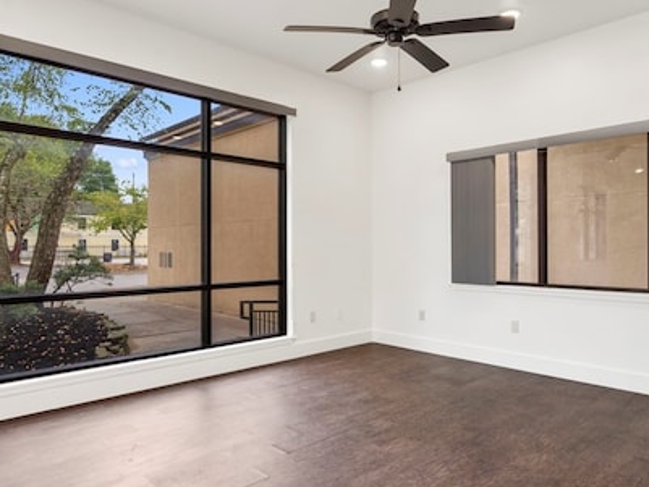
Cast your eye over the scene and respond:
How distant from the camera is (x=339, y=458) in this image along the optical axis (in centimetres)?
288

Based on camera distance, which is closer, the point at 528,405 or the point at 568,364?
the point at 528,405

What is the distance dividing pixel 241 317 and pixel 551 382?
3.19 meters

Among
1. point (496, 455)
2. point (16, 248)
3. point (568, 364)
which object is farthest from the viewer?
point (568, 364)

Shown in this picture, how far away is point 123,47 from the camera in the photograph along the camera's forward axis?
4205 millimetres

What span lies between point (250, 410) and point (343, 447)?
3.28ft

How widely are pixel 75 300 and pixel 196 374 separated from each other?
130cm

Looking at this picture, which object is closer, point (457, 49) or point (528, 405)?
point (528, 405)

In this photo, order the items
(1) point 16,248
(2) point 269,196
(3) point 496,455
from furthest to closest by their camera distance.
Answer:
1. (2) point 269,196
2. (1) point 16,248
3. (3) point 496,455

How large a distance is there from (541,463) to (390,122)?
14.6 feet

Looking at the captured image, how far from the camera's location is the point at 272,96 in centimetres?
528

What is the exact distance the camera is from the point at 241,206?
523 centimetres

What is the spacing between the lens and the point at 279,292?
5480 mm

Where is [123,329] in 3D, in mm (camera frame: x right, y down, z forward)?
(-1813, 781, 4331)

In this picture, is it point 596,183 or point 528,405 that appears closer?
point 528,405

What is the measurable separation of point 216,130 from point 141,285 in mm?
1744

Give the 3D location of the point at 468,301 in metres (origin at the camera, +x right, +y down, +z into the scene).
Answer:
(1.64, 0.66, 5.32)

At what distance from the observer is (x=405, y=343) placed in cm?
591

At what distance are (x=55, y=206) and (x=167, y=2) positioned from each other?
6.36ft

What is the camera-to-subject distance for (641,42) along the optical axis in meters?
4.08

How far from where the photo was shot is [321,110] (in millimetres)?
5791

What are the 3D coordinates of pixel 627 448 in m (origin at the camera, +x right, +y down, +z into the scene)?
(1.94, 1.32, 2.97)

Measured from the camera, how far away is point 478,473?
8.77 feet
